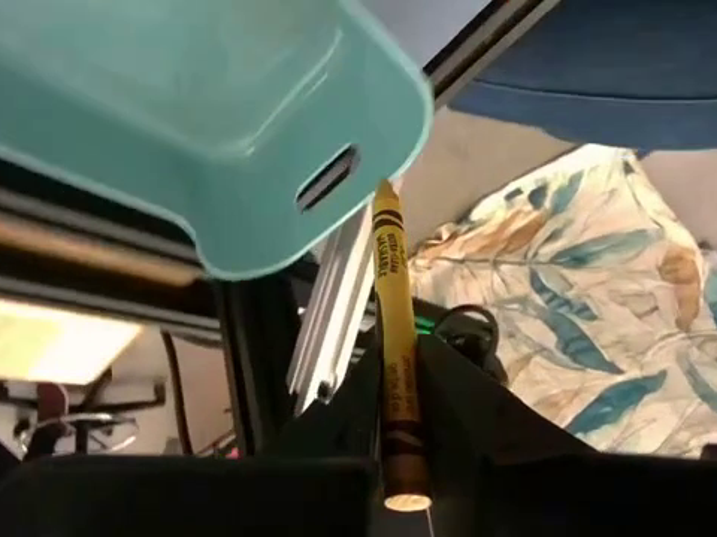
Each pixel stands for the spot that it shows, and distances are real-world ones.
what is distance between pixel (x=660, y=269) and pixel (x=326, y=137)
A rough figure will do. Around 172 centimetres.
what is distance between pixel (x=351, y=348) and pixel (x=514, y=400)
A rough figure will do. Around 15 centimetres.
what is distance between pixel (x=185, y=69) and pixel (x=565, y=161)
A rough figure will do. Around 195 centimetres.
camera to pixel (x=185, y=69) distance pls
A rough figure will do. 18 centimetres.
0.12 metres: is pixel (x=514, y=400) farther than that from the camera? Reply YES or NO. NO
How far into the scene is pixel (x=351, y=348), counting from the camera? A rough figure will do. I'd estimate 22 centimetres.
